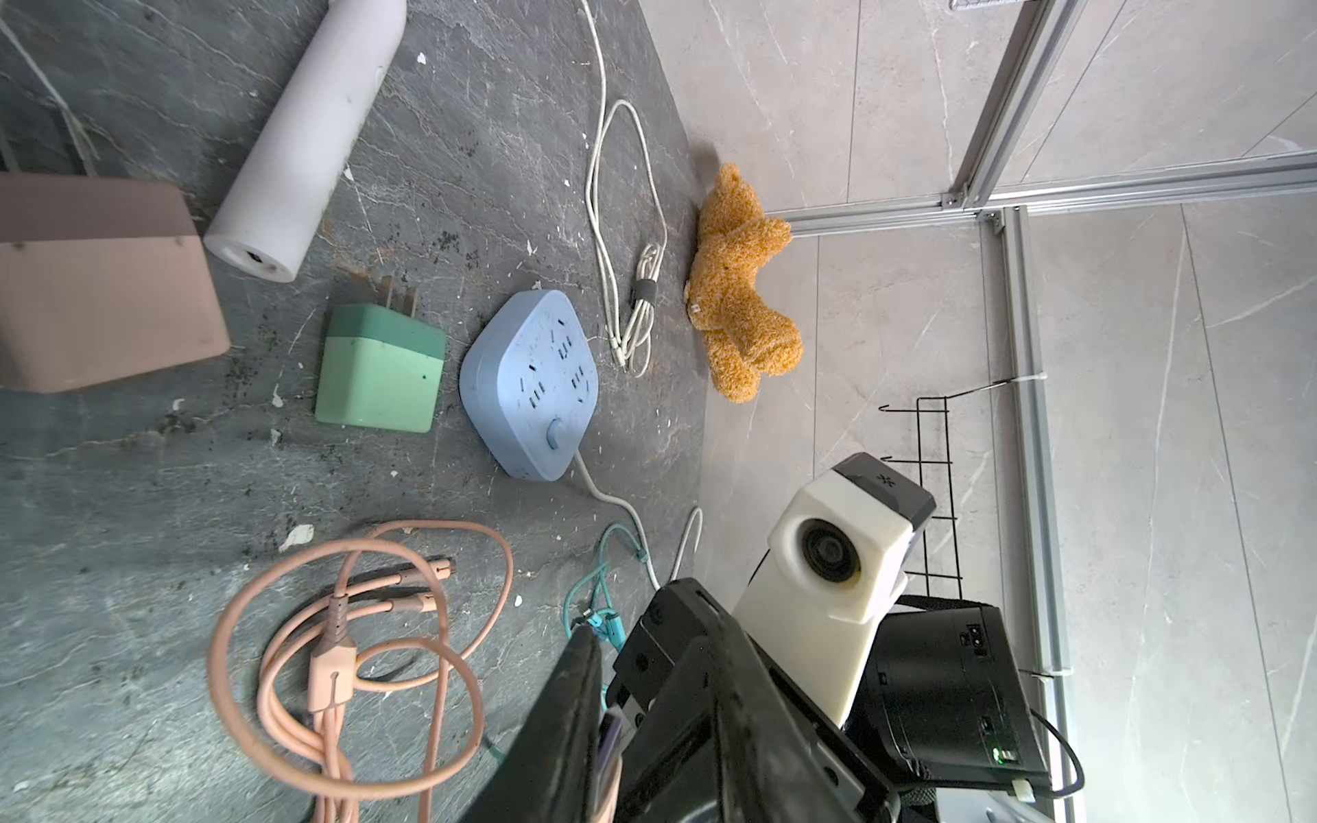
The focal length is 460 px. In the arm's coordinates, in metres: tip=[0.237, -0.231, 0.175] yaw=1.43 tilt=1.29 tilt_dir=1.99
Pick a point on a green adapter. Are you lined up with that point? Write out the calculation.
Green adapter: at (381, 364)
Where the gripper would land, going straight down: (184, 575)
Gap right in the image ≈ 0.043 m
Gap up in the image ≈ 0.068 m
Image right, in the arm's axes = (cos(yaw), sin(yaw)) = (cos(1.43), sin(1.43)) = (0.140, 0.990)
Image up, in the arm's axes = (-sin(yaw), cos(yaw)) = (-0.990, 0.140)
Move = gap right × image right + gap up × image up = 0.043 × (0.140, 0.990) + 0.068 × (-0.990, 0.140) = (-0.061, 0.052) m
New position = tip + move = (0.237, -0.231) + (-0.061, 0.052) = (0.176, -0.179) m
Distance to move = √((-0.061)² + 0.052²) = 0.080 m
Lined up (within 0.02 m)? 0.080 ≥ 0.02, so no
